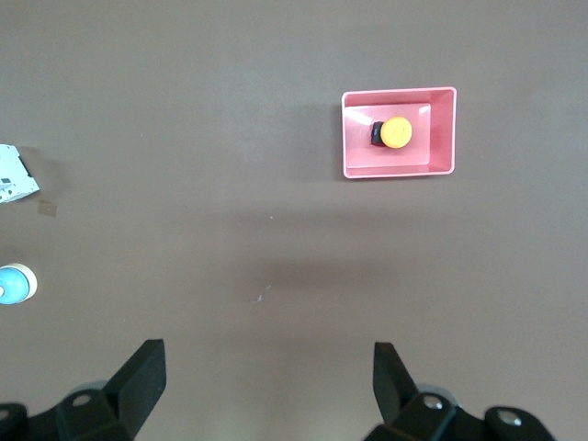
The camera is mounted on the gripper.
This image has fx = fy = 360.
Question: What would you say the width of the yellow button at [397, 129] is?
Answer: Roughly 40 mm.

